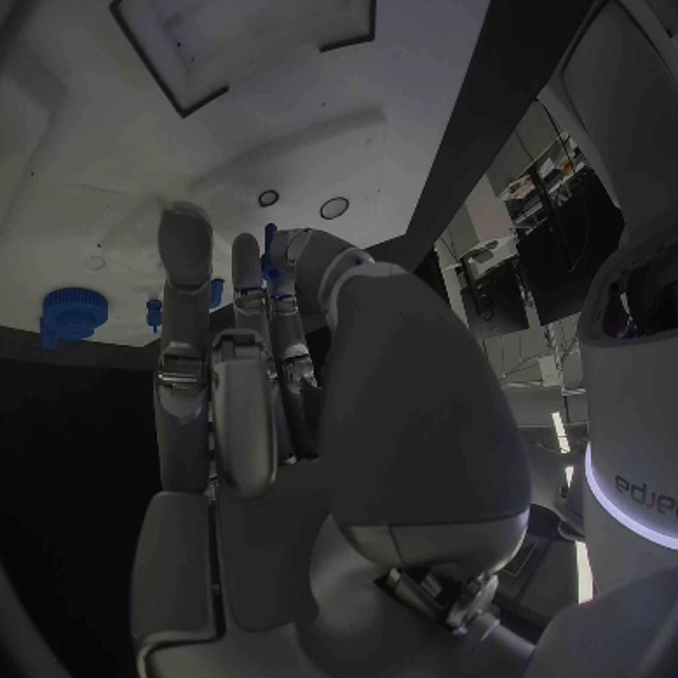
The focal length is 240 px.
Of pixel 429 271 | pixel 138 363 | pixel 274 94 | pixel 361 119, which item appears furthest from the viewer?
pixel 429 271

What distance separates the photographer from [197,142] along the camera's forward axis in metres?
0.078

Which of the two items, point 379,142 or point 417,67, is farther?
point 379,142

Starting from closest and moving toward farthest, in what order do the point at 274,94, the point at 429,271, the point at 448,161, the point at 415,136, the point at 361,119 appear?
the point at 274,94 → the point at 361,119 → the point at 415,136 → the point at 448,161 → the point at 429,271

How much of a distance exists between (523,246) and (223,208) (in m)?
1.288

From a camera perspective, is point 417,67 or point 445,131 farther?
point 445,131

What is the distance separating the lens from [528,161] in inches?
24.21

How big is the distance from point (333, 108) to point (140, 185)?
99mm

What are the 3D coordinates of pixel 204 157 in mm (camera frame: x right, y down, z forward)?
(-63, -68, 86)

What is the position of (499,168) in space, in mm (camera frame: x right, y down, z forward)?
(691, -571, 758)

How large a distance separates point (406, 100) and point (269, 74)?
7.2cm

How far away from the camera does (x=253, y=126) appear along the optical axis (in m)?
0.084

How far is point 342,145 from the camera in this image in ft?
0.348

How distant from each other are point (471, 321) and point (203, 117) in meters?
1.756

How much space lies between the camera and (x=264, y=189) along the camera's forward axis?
0.381 ft

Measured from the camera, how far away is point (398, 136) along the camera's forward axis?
0.118 meters

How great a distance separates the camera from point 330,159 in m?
0.113

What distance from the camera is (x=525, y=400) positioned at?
2832 mm

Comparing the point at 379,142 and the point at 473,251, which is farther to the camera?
the point at 473,251

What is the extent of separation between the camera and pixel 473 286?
1.313 m

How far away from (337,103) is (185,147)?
7.2cm

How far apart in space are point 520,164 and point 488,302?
85.7 centimetres

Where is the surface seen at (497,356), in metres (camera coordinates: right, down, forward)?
(2.388, 0.240, 3.083)
